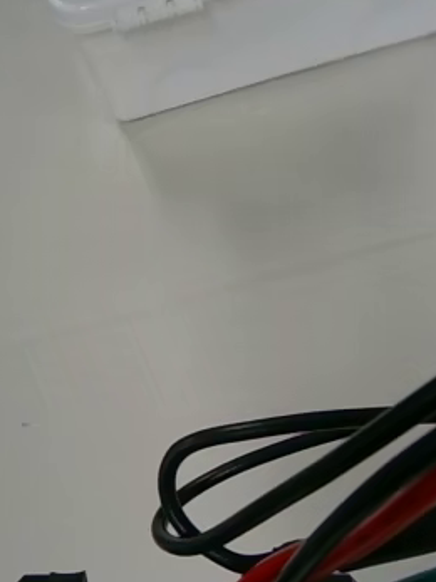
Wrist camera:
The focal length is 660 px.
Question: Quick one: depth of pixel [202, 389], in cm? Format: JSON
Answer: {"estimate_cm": 33.9}

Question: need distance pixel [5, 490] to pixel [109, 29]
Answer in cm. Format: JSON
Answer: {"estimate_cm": 24.8}

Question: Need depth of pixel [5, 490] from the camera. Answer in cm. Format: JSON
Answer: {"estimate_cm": 33.2}

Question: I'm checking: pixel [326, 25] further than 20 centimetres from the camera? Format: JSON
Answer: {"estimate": true}

